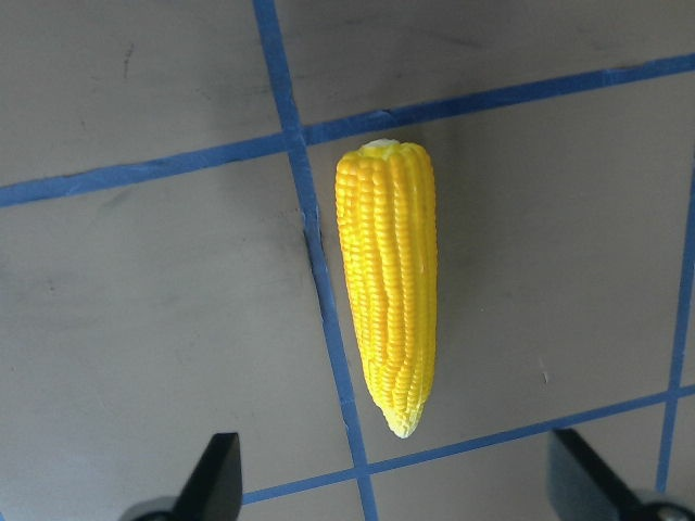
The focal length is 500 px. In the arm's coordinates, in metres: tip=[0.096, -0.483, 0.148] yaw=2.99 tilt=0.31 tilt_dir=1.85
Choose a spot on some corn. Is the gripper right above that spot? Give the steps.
Corn: pixel (384, 179)
Going straight down, the gripper lands at: (338, 267)
Offset right in the image ≈ 0.018 m
Offset up in the image ≈ 0.061 m
Image right, in the arm's axes = (cos(yaw), sin(yaw)) = (cos(2.99), sin(2.99)) = (-0.989, 0.151)
Image up, in the arm's axes = (-sin(yaw), cos(yaw)) = (-0.151, -0.989)
Move = offset right * image right + offset up * image up = 0.018 * (-0.989, 0.151) + 0.061 * (-0.151, -0.989) = (-0.027, -0.058) m
Goal = tip + move = (0.096, -0.483) + (-0.027, -0.058) = (0.069, -0.541) m
Distance to move = sqrt((-0.027)^2 + (-0.058)^2) = 0.064 m
Lined up (within 0.02 m)? 0.064 >= 0.02, so no
